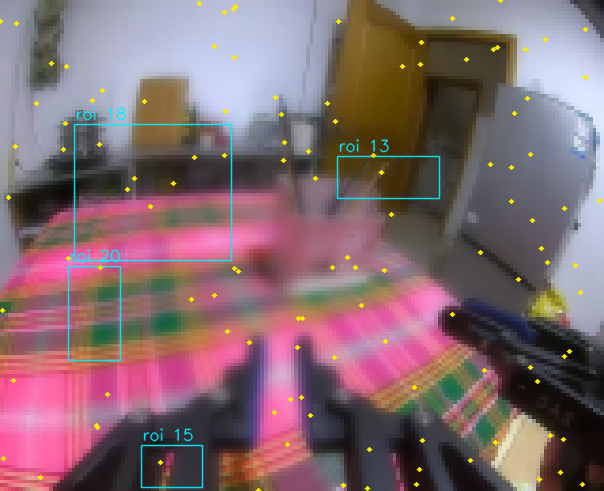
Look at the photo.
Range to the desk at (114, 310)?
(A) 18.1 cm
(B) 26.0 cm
B

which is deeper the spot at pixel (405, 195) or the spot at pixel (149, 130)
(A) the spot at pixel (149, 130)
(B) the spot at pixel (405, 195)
B

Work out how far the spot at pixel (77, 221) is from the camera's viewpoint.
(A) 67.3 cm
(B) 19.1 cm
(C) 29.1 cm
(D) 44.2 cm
D

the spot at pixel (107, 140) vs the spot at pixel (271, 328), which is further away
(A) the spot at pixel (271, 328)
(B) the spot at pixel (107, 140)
B

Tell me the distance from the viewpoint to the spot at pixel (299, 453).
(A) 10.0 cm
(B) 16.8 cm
B

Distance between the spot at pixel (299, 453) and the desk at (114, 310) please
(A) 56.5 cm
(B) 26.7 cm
B

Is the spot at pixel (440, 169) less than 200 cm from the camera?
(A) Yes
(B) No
B

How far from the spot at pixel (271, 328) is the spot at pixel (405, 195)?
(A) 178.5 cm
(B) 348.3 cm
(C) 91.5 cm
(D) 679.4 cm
B

